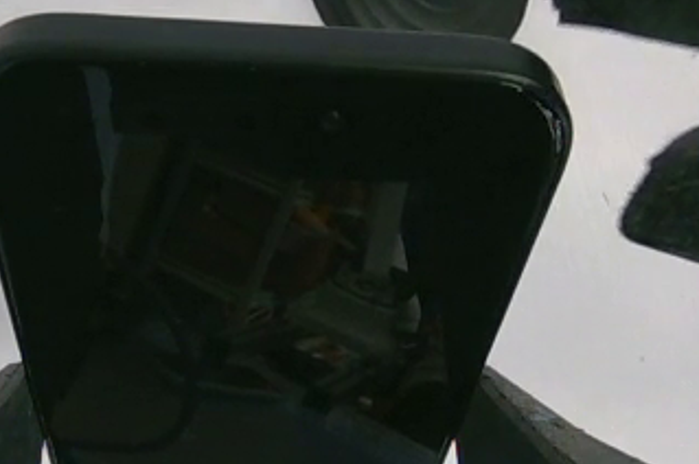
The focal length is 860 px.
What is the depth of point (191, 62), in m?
0.09
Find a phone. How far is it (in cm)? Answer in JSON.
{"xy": [266, 228], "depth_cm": 10.7}
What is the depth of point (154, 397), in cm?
13.4
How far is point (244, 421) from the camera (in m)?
0.14
